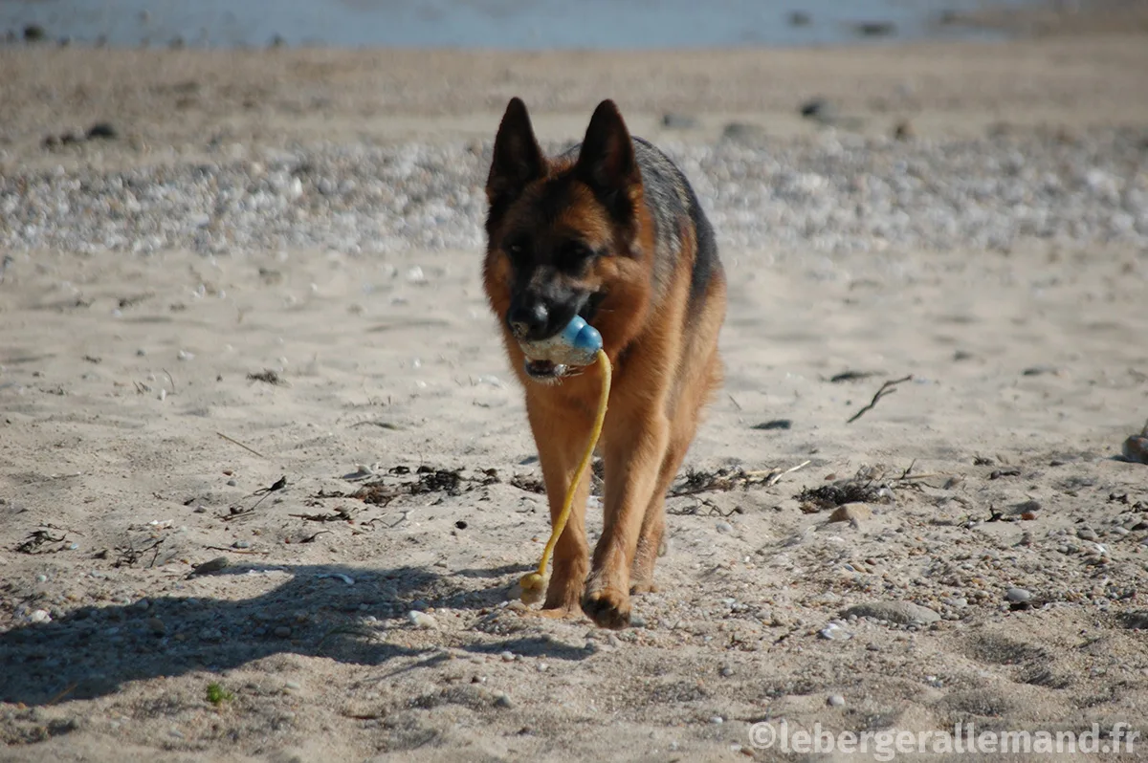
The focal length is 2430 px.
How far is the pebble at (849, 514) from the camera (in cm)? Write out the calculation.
Opposite edges: (830, 513), (872, 513)
Real span ≈ 20.4 cm
Span in pixels = 872 − 830 = 42 px
Distance from the camera = focal length × real span / span in pixels = 2430 × 20.4 / 42 = 1180.3 cm
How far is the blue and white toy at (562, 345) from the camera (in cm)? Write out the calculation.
Opposite edges: (526, 364), (598, 331)
Real span ≈ 30.5 cm
Span in pixels = √((598 − 526)² + (364 − 331)²) = 79 px
Distance from the camera = focal length × real span / span in pixels = 2430 × 30.5 / 79 = 938.2 cm
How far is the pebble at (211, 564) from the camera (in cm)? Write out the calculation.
Opposite edges: (193, 574), (228, 559)
Real span ≈ 16.0 cm
Span in pixels = √((228 − 193)² + (574 − 559)²) = 38 px
Distance from the camera = focal length × real span / span in pixels = 2430 × 16.0 / 38 = 1023.2 cm
